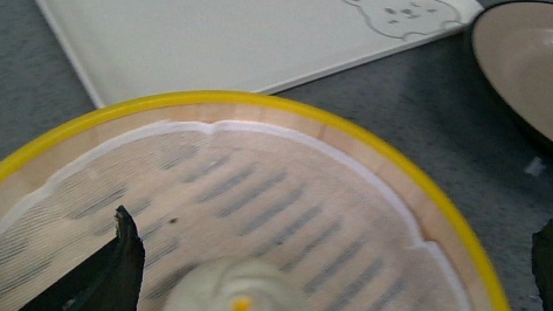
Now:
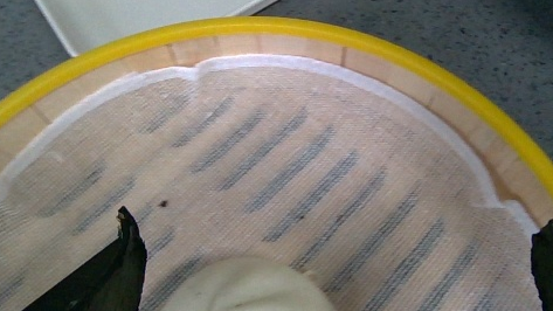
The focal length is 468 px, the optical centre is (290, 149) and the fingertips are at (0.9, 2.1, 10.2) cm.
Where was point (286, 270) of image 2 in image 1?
[273, 267]
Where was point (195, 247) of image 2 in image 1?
[195, 255]
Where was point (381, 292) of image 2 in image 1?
[335, 302]
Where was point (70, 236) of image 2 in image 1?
[93, 236]
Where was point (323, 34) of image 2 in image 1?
[310, 113]
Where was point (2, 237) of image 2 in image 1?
[38, 228]
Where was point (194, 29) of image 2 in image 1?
[220, 96]
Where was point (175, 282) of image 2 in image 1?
[177, 279]
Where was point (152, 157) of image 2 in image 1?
[166, 187]
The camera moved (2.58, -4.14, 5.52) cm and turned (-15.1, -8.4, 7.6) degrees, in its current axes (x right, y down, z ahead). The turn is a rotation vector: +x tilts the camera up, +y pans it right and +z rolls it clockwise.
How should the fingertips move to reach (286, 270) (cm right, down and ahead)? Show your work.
In image 1: (273, 267)
Lens distortion: small
Without the rotation = (273, 267) rotated by (15.1, 8.4, -7.6) degrees = (349, 138)
Disparity in y = 138 - 270 = -132 px
Pixels from centre = 138 - 149 = -11 px
Depth = (focal length × move down - pixels from centre × move ahead) / disparity = (468 × (-4.14) - (-11) × 5.52) / (-132) = (-1937.52 - (-60.72)) / (-132) = -1876.8 / (-132) = 14.2 cm
Right of the camera = (x - centre x) × depth / focal length = (286 - 290) × 14.2 / 468 = -0.1 cm
Down from the camera = (y - centre y) × depth / focal length = (270 - 149) × 14.2 / 468 = 3.7 cm
Offset = (right, down, depth) - fingertips = (-0.1, 3.7, 14.2) - (0.9, 2.1, 10.2) = (-1.0, 1.6, 4.0) cm
If I closed now, would that point be between the fingertips? no
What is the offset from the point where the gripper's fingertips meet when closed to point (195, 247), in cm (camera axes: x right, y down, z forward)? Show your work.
In image 1: (195, 255)
Lens distortion: small
Without the rotation = (195, 255) rotated by (15.1, 8.4, -7.6) degrees = (273, 136)
Disparity in y = 136 - 247 = -111 px
Pixels from centre = 136 - 149 = -13 px
Depth = (focal length × move down - pixels from centre × move ahead) / disparity = (468 × (-4.14) - (-13) × 5.52) / (-111) = (-1937.52 - (-71.76)) / (-111) = -1865.76 / (-111) = 16.8 cm
Right of the camera = (x - centre x) × depth / focal length = (195 - 290) × 16.8 / 468 = -3.4 cm
Down from the camera = (y - centre y) × depth / focal length = (247 - 149) × 16.8 / 468 = 3.5 cm
Offset = (right, down, depth) - fingertips = (-3.4, 3.5, 16.8) - (0.9, 2.1, 10.2) = (-4.3, 1.4, 6.6) cm
If I closed now, would that point be between the fingertips? no
